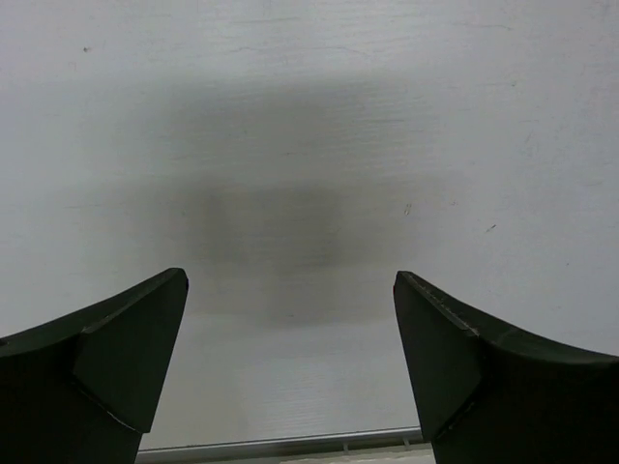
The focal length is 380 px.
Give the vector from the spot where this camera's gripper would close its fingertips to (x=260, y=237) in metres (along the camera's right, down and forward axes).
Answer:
(-0.018, -0.016, 0.062)

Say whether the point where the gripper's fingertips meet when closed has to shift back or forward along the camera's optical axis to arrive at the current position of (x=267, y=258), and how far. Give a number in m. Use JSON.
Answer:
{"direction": "forward", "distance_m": 0.069}

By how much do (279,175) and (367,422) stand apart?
218 millimetres

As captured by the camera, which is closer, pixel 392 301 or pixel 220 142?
pixel 220 142

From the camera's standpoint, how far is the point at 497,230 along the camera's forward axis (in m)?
0.22

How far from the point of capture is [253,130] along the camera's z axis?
0.18 meters

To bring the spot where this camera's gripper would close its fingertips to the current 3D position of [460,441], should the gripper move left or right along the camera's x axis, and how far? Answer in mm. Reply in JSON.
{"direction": "right", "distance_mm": 42}

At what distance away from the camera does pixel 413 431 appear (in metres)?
0.31

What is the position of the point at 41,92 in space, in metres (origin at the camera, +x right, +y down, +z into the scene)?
(-0.117, -0.064, 0.168)

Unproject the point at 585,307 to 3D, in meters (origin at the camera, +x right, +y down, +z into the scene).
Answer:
(0.191, 0.049, 0.253)

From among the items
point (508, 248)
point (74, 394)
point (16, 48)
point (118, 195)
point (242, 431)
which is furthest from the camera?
point (242, 431)

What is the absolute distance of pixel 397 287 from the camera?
14.7cm

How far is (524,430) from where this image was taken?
0.212 ft

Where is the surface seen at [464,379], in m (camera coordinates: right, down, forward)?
(0.036, 0.032, 0.085)

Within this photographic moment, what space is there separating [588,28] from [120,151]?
0.732ft

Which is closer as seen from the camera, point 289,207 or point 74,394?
point 74,394

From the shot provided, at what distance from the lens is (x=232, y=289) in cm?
22.7

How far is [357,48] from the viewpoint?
0.17 metres

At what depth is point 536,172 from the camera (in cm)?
20.2

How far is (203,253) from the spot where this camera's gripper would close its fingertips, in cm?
8.2

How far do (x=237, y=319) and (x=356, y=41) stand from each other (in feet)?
0.56

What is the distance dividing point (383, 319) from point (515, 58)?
0.530 ft

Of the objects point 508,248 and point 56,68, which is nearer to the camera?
point 56,68

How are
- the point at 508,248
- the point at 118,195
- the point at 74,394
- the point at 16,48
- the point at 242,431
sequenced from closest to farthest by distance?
the point at 74,394, the point at 16,48, the point at 118,195, the point at 508,248, the point at 242,431

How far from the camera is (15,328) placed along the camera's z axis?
0.23 meters

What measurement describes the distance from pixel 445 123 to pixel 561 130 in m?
0.06

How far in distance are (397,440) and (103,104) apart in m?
0.32
